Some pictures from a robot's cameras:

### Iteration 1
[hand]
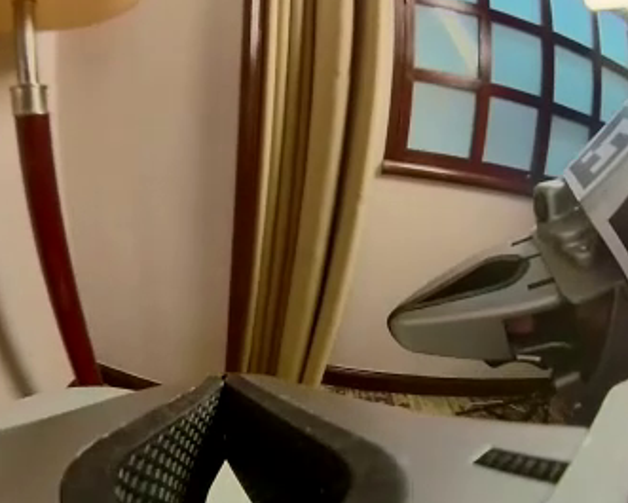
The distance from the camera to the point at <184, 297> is 792 millimeters.

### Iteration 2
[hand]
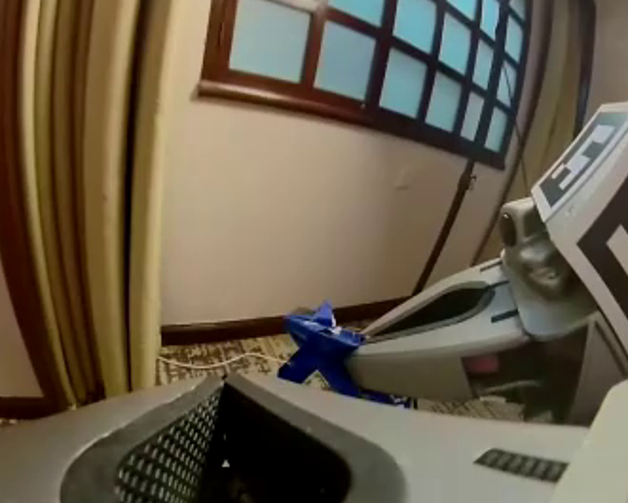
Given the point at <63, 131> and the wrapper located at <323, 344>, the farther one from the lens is the point at <63, 131>.
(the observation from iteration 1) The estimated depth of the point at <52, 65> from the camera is 487 millimeters.
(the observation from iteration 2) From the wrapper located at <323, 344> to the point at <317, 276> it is 1055 millimeters.
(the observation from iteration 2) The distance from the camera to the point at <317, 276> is 1225 millimeters.
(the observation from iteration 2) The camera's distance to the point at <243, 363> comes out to 1063 millimeters.
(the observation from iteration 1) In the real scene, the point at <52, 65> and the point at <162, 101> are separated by 396 millimeters, point to point.
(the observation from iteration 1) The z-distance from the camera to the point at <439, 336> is 166 millimeters.
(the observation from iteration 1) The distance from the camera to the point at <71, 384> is 787 millimeters.
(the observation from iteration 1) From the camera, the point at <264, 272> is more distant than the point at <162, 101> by 234 millimeters.
